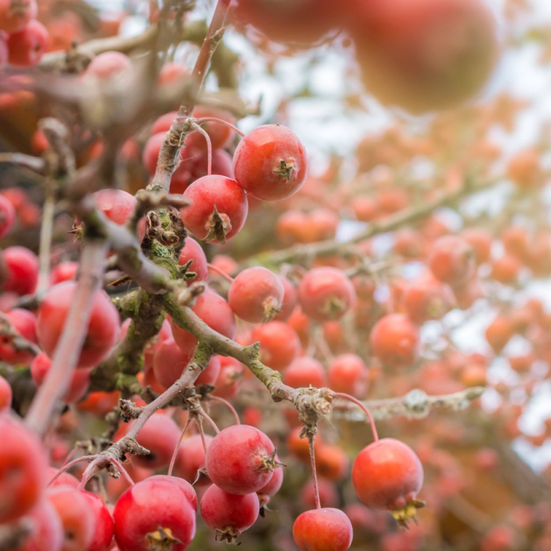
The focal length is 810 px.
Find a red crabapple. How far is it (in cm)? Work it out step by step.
Location: (96, 324)
Edge pixels: (41, 305), (115, 341)
Apparent span = √((115 - 41)² + (341 - 305)²) = 82 px
Real span ≈ 2.6 cm
Distance from the camera = focal length × real span / apparent span = 810 × 2.6 / 82 = 25.7 cm
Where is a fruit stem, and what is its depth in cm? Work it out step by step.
Location: (314, 469)
Edge pixels: (310, 432), (318, 508)
Apparent span = √((318 - 310)² + (508 - 432)²) = 76 px
Real span ≈ 2.6 cm
Distance from the camera = focal length × real span / apparent span = 810 × 2.6 / 76 = 27.7 cm
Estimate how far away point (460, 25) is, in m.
0.208
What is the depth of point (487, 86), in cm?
22.0
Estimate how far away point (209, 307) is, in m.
0.307
